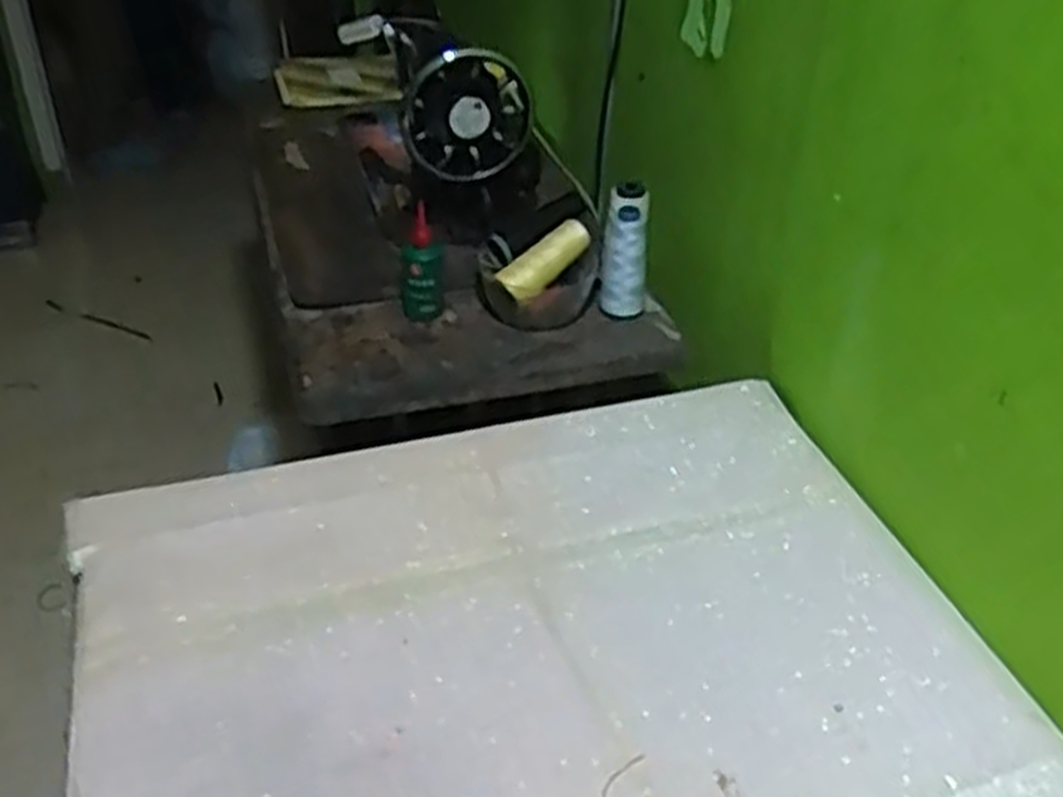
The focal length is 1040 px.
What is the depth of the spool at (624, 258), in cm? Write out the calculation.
Endpoints: (627, 181), (620, 318)
Real size ≈ 14.1 cm
Size in the image = sqrt((627 - 620)^2 + (318 - 181)^2) = 137 px
Distance from the camera = focal length * real size / size in the image = 1040 * 14.1 / 137 = 107.0 cm
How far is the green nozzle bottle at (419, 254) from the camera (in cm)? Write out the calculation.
Endpoints: (421, 199), (421, 322)
Real size ≈ 12.4 cm
Size in the image = 322 - 199 = 123 px
Distance from the camera = focal length * real size / size in the image = 1040 * 12.4 / 123 = 104.8 cm
